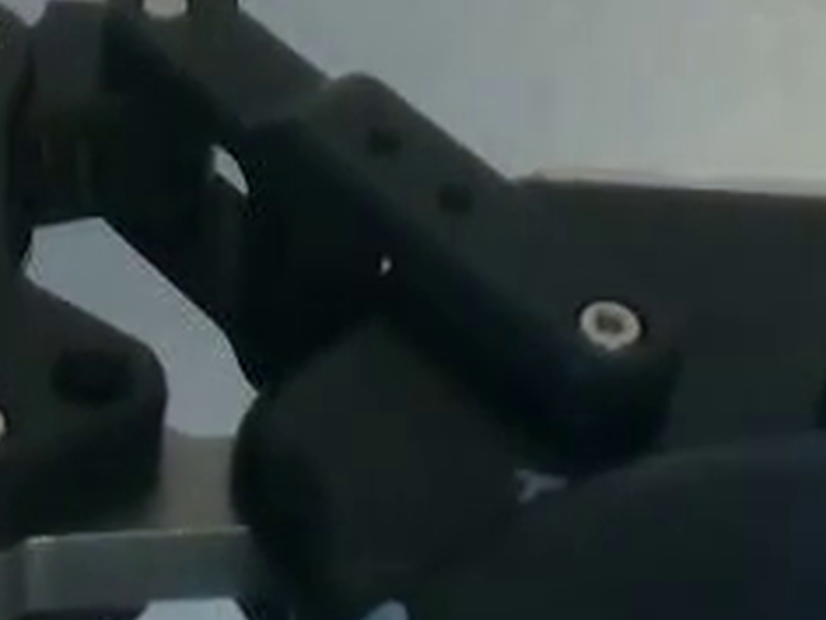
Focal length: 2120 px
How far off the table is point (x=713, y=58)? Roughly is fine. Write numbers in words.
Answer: Zero millimetres
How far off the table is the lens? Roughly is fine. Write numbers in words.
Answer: Three hundred fifty millimetres
